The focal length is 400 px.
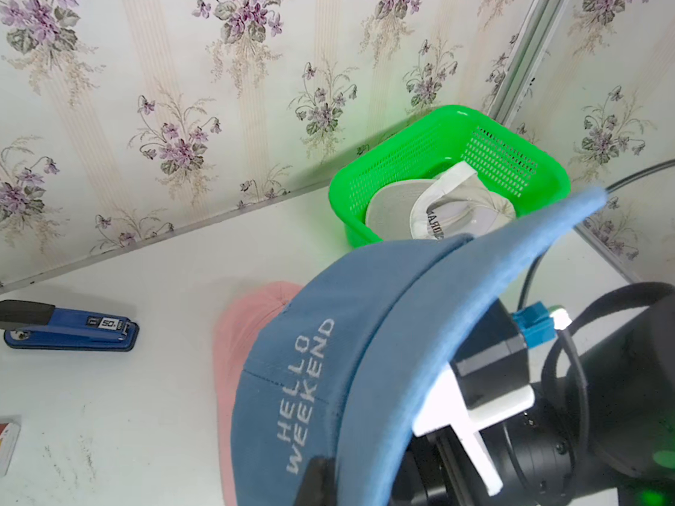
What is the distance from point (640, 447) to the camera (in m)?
0.173

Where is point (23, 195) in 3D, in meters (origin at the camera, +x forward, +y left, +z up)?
(0.526, 0.399, 0.069)

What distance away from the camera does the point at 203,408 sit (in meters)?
0.503

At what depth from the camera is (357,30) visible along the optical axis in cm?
60.1

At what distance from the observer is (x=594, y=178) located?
30.71 inches

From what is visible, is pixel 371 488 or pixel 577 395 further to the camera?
pixel 577 395

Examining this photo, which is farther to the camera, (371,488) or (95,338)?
(95,338)

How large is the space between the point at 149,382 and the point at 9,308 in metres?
0.179

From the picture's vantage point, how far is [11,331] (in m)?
0.524

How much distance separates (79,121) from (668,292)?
58.9cm

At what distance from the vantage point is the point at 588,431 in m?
0.192

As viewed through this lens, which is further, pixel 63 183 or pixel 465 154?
pixel 465 154

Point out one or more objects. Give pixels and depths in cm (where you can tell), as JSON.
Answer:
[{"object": "blue stapler", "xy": [64, 327], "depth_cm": 49.7}, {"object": "green basket", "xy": [401, 151], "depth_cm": 69.7}, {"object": "pink cap", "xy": [238, 339]}]

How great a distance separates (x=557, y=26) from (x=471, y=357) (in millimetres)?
835

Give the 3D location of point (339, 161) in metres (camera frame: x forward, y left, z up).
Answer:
(0.763, -0.004, 0.162)

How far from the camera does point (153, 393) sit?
0.507 m

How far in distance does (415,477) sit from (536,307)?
8.7 centimetres

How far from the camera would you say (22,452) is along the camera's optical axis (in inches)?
18.08
